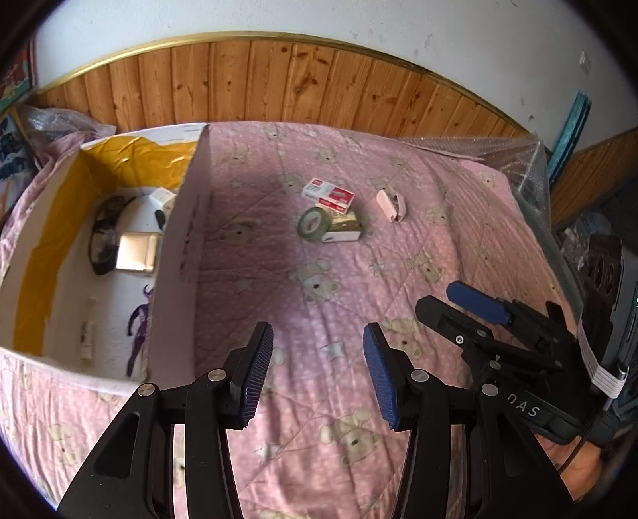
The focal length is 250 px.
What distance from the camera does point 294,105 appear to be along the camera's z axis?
49.7 centimetres

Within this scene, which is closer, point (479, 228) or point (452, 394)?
point (452, 394)

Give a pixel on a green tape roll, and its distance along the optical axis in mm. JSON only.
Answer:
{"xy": [314, 224], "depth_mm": 322}

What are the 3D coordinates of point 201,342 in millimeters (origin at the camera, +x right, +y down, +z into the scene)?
(-120, 82, 229)

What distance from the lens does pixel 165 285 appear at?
0.489 ft

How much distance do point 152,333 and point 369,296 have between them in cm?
24.6

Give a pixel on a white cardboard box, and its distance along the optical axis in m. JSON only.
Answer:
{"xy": [175, 256], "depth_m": 0.174}

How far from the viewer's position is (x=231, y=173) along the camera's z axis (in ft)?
1.265

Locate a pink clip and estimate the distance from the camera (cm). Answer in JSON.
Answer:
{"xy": [392, 203], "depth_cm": 38.3}

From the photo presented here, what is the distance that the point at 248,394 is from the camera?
0.073 m

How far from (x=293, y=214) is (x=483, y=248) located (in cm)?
37.5

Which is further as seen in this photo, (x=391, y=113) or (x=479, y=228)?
(x=391, y=113)

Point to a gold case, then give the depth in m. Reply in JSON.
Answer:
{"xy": [137, 253], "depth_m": 0.215}

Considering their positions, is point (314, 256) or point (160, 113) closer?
point (314, 256)

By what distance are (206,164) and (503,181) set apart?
0.777 metres

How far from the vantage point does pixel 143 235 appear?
22.1 centimetres

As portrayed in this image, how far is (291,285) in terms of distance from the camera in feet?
0.950

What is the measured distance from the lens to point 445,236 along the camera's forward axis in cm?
37.8

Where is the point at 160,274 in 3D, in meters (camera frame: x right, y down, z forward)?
(-0.102, 0.006, 0.140)

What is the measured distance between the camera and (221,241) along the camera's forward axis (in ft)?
1.002

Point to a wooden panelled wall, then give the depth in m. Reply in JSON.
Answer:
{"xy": [279, 79], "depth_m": 0.435}

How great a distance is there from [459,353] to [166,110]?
2.474 feet
